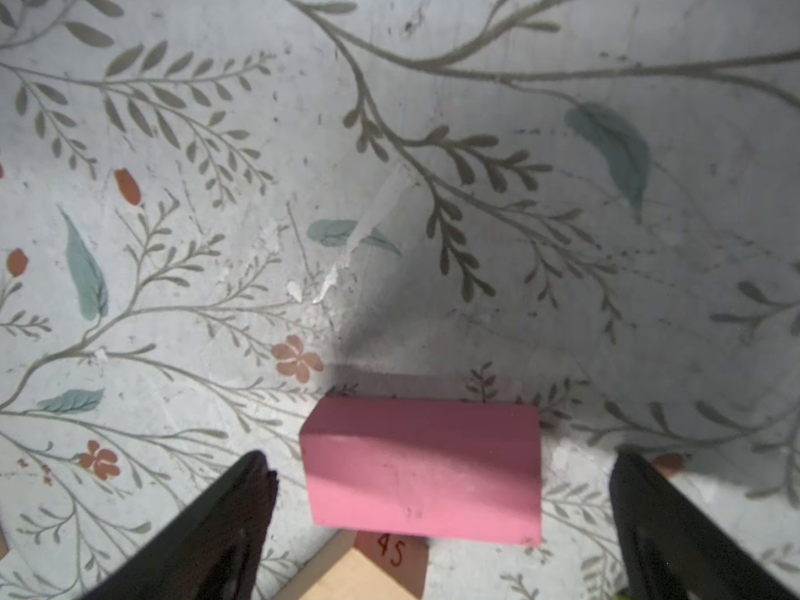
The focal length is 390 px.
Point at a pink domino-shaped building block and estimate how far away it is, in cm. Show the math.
Location: (410, 466)
Opposite edges: (304, 462), (540, 475)
Size in the image = √((540 − 304)² + (475 − 462)²) = 236 px
Real size ≈ 5.8 cm
Depth = focal length × real size / size in the image = 390 × 5.8 / 236 = 9.6 cm
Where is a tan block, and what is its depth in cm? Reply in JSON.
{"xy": [367, 568], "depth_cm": 10.9}
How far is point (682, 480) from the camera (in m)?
0.102
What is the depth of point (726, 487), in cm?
10.1
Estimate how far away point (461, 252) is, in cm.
9.6
